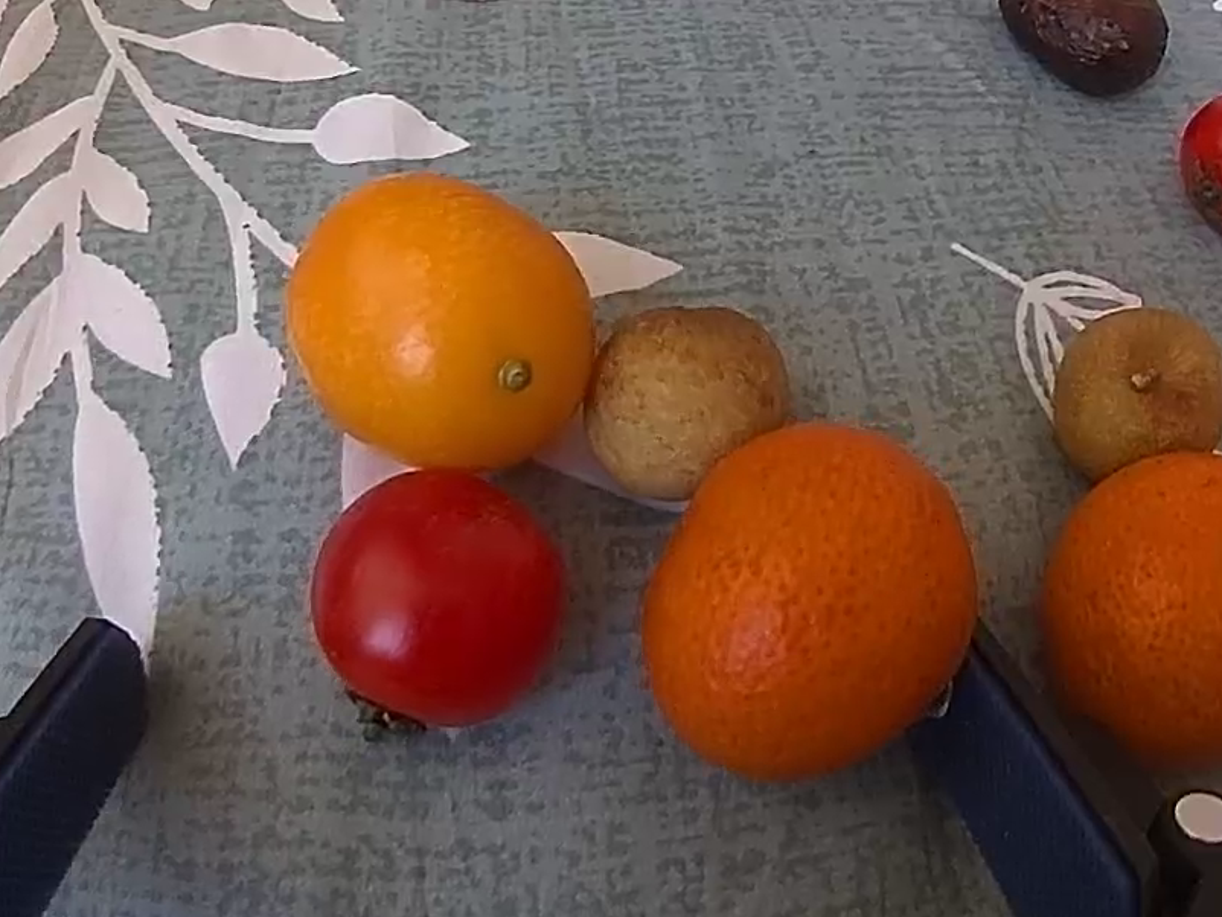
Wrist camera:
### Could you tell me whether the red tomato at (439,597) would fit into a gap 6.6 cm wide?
yep

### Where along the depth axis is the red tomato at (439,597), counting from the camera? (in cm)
Looks like 9.5 cm.

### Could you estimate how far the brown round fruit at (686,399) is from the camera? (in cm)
About 10.8 cm from the camera.

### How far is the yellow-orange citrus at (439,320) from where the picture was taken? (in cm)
10.4 cm.

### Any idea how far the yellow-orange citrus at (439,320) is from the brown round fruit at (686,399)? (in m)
I'd say 0.030 m.

